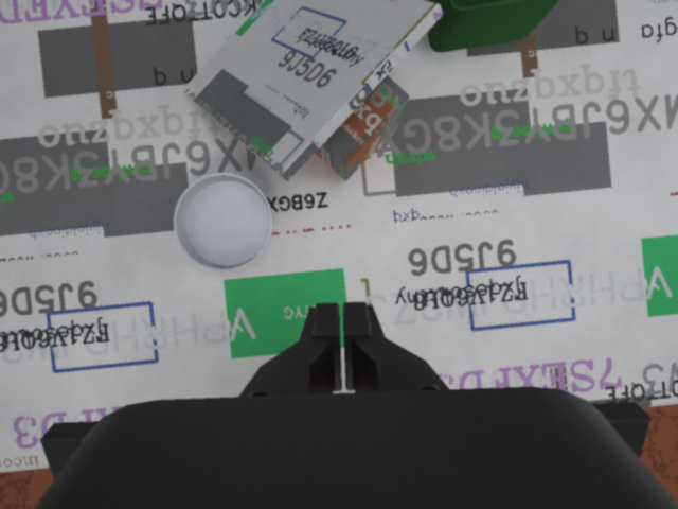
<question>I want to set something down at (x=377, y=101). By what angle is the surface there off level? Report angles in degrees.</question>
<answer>0</answer>
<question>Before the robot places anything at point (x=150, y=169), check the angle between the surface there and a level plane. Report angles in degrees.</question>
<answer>0</answer>
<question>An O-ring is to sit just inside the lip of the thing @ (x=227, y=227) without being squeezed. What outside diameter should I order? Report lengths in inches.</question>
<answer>2.2</answer>
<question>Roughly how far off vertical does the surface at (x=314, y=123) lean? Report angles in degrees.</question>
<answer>50</answer>
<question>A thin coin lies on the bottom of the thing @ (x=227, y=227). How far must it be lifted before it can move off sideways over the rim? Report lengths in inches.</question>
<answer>0.5</answer>
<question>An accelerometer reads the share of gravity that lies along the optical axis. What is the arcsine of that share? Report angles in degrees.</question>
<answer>89</answer>
